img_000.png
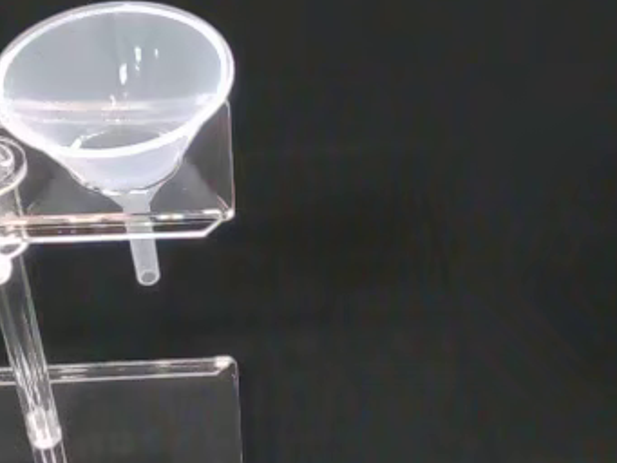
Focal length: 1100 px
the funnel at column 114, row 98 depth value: 432 millimetres
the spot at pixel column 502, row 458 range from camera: 557 millimetres
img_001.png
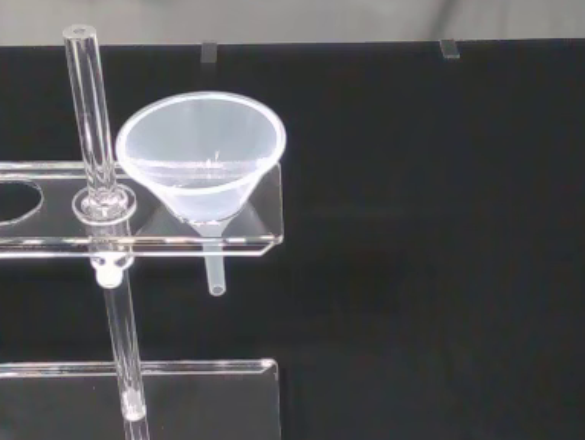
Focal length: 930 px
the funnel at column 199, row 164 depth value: 521 millimetres
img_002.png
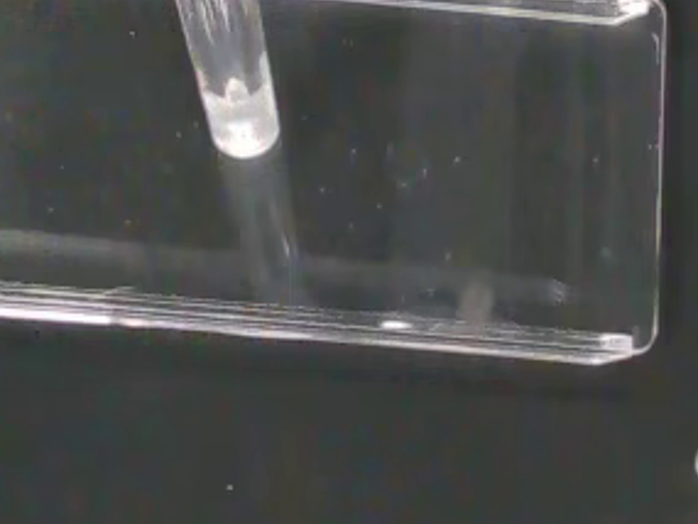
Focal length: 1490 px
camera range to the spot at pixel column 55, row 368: 341 millimetres
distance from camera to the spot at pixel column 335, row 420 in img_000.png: 570 millimetres
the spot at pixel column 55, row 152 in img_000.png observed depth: 384 millimetres
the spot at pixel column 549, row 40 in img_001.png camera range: 1088 millimetres
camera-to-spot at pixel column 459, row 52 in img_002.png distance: 368 millimetres
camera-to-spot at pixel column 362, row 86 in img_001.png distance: 997 millimetres
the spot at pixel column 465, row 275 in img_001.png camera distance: 756 millimetres
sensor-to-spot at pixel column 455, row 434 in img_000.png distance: 566 millimetres
